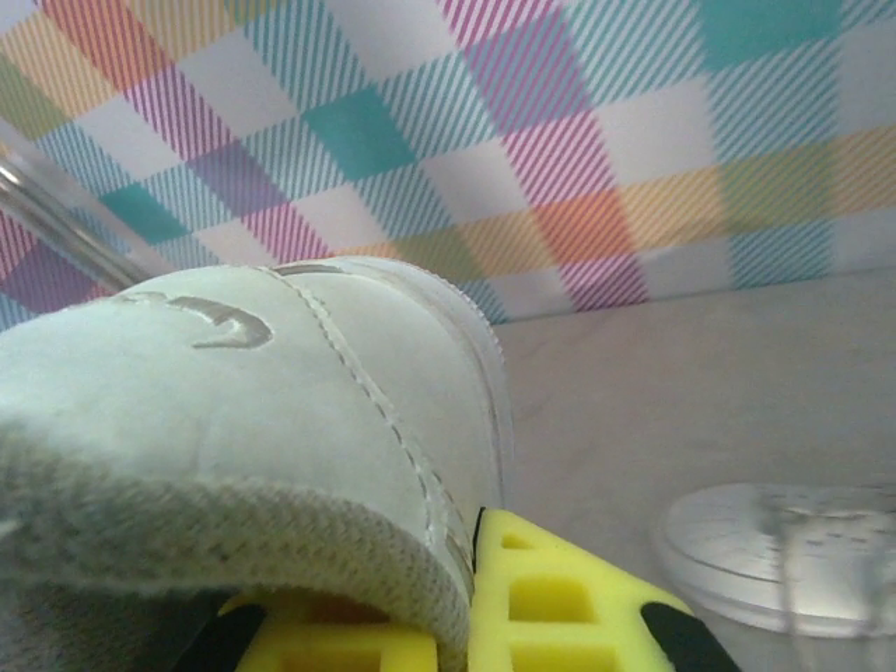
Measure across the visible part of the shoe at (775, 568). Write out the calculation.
Real span ≈ 10.4 cm
Endpoints: (775, 486), (775, 630)
Span in pixels = 630 - 486 = 144 px
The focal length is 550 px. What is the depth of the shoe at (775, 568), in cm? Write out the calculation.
Distance = focal length · real span / span in pixels = 550 · 10.4 / 144 = 39.7 cm
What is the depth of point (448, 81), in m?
0.477
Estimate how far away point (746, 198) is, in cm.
50.5
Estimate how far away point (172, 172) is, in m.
0.638
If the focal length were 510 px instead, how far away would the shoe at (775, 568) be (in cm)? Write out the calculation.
Distance = focal length · real span / span in pixels = 510 · 10.4 / 144 = 36.8 cm
